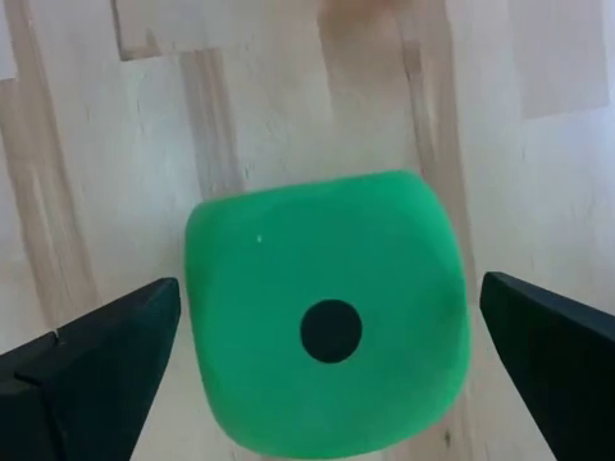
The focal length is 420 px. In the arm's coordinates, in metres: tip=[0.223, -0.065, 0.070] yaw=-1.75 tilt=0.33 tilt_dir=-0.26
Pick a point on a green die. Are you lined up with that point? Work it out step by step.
Green die: at (326, 279)
Where the gripper would land: (340, 299)
Gap right in the image ≈ -0.003 m
Gap up in the image ≈ 0.006 m
Image right, in the arm's axes = (cos(yaw), sin(yaw)) = (cos(-1.75), sin(-1.75)) = (-0.178, -0.984)
Image up, in the arm's axes = (-sin(yaw), cos(yaw)) = (0.984, -0.178)
Move = gap right × image right + gap up × image up = -0.003 × (-0.178, -0.984) + 0.006 × (0.984, -0.178) = (0.006, 0.002) m
New position = tip + move = (0.223, -0.065) + (0.006, 0.002) = (0.229, -0.063) m
Length of the move = √(0.006² + 0.002²) = 0.006 m
Lined up (within 0.02 m)? 0.006 < 0.02, so yes
